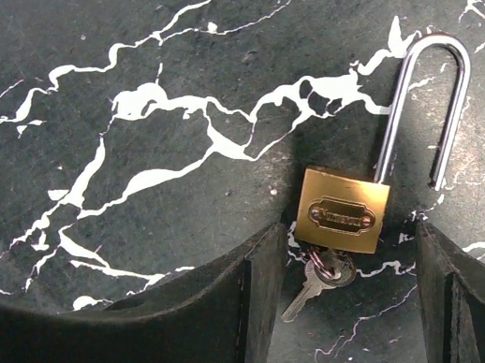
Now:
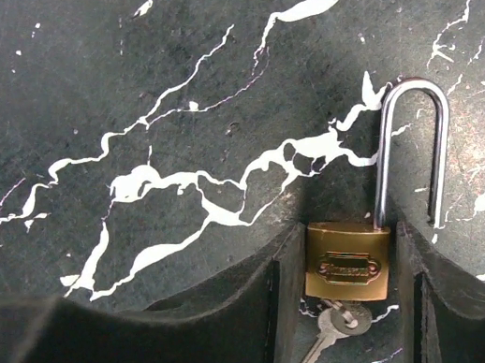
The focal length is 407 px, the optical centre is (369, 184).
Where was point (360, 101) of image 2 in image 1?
[386, 46]
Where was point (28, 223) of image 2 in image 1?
[21, 128]
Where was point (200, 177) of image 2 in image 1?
[209, 103]
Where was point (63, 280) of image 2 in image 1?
[51, 193]
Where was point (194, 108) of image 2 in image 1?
[212, 30]
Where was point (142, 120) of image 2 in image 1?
[156, 35]
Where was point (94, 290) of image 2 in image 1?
[82, 208]
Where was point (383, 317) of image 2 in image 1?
[377, 273]
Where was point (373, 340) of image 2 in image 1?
[363, 295]
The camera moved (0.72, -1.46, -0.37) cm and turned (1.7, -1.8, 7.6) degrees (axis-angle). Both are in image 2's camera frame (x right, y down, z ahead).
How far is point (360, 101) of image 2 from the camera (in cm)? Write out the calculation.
In image 1: (386, 46)
Lens distortion: small
Corrected for the turn = (386, 46) rotated by (-1.7, 1.8, -7.6) degrees = (381, 57)
Disparity in y = 57 - 101 = -44 px
Pixels from centre = 57 - 184 = -127 px
Depth = (focal length · move down - pixels from centre · move ahead) / disparity = (407 · (-1.46) - (-127) · (-0.37)) / (-44) = (-594.22 - 46.99) / (-44) = -641.21 / (-44) = 14.6 cm
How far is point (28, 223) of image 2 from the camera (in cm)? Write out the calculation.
In image 1: (21, 128)
Lens distortion: too large to triangulate
Depth by eye ≈ 15.6 cm
